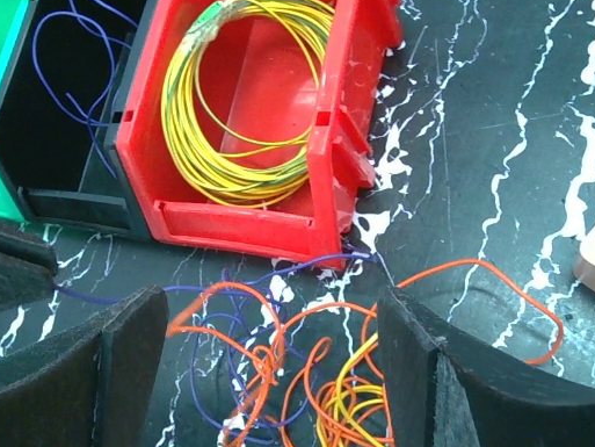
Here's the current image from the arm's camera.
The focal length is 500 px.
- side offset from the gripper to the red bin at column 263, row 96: Left: 9 millimetres
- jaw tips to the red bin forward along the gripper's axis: 200 millimetres
